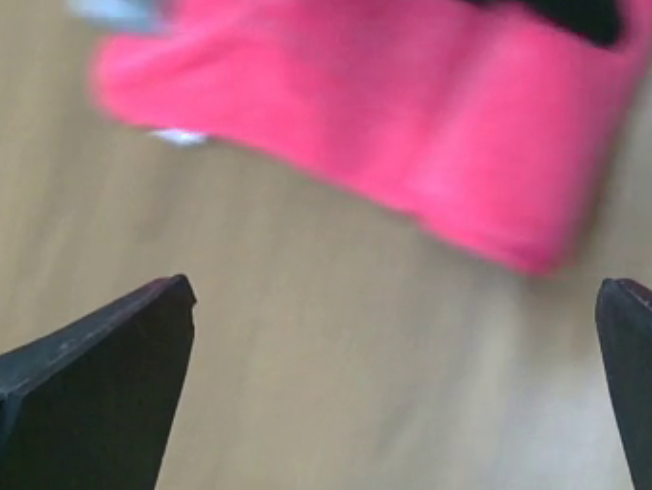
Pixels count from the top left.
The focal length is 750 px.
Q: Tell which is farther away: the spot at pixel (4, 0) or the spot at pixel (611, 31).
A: the spot at pixel (4, 0)
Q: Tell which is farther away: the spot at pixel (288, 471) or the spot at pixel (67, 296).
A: the spot at pixel (67, 296)
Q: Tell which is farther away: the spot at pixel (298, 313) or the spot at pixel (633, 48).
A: the spot at pixel (298, 313)
